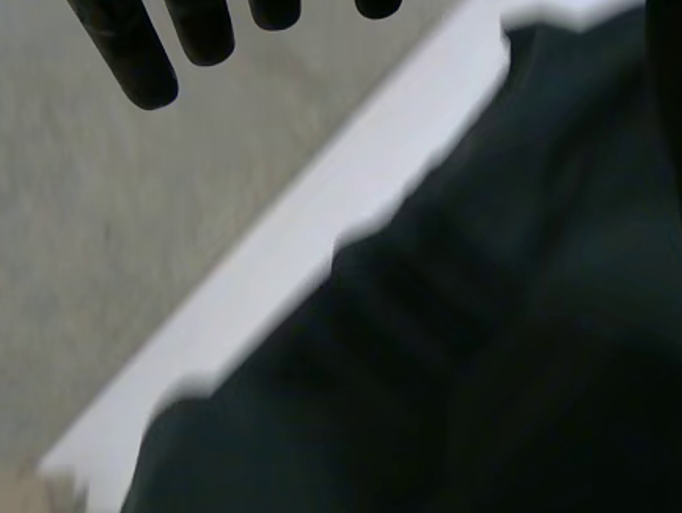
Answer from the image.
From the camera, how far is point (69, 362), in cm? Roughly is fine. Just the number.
61
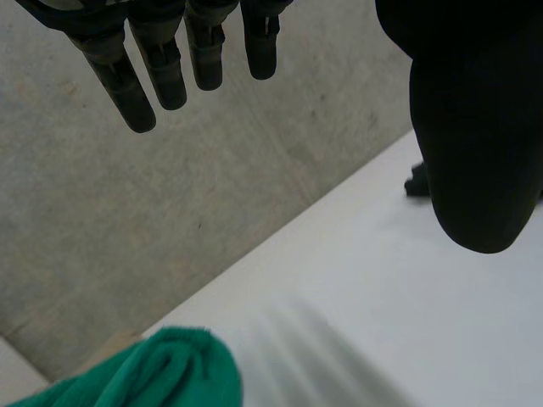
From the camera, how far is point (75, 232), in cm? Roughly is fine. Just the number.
56
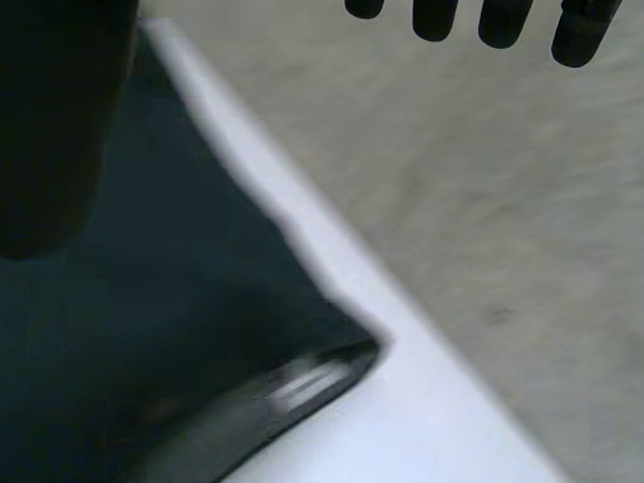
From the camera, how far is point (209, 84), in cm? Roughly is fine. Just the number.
73
